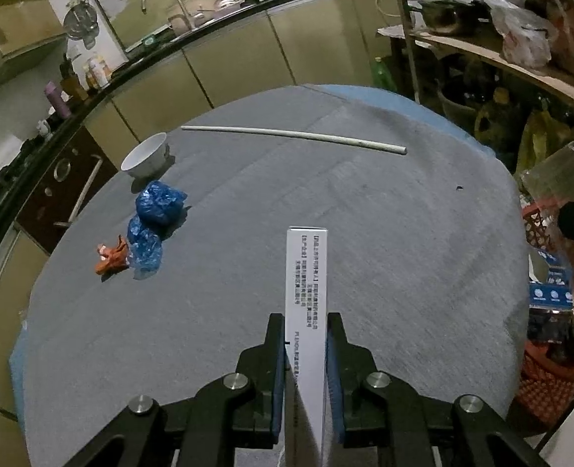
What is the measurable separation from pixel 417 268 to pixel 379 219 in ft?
0.244

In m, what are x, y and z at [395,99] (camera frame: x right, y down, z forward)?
(0.185, -0.233, 0.470)

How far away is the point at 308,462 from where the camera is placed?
3.66 inches

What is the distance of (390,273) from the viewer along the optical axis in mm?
271

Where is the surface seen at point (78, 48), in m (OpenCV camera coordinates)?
(-1.361, -1.205, 1.368)

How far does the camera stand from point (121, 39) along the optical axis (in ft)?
4.877

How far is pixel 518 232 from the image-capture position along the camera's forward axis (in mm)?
238

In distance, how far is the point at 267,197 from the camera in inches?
15.98

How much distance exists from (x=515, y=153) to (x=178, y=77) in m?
1.429

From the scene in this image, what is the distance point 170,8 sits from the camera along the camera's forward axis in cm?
142.3

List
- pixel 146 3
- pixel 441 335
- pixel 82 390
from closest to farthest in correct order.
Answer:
pixel 441 335 → pixel 82 390 → pixel 146 3

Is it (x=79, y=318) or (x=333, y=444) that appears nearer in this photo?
(x=333, y=444)

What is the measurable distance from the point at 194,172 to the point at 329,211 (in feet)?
0.960

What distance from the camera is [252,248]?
35.5cm

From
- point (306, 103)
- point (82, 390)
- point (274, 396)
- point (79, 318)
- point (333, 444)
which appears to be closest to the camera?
point (274, 396)

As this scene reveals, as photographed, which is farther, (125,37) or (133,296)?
(125,37)

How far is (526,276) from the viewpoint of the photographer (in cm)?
21.3

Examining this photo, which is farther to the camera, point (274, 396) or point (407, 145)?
point (407, 145)

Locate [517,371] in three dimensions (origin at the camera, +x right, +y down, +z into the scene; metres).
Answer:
(0.179, 0.106, 0.169)

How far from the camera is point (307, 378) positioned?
100 millimetres

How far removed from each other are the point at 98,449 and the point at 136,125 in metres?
1.627

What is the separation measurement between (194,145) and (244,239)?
0.345m

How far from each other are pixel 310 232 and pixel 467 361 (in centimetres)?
18.4
